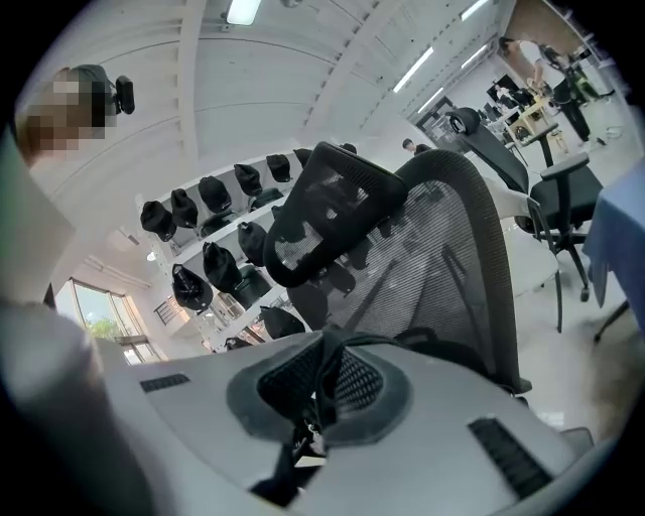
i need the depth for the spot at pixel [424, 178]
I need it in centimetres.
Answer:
17.8 centimetres
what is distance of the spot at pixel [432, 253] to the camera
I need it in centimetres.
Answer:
20.6 centimetres
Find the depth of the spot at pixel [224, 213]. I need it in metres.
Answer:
0.913 metres
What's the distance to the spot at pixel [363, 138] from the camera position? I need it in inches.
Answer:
153.2 inches
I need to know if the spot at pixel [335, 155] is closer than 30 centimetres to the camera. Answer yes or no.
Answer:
Yes
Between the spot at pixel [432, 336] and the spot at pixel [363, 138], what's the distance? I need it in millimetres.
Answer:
5347 millimetres
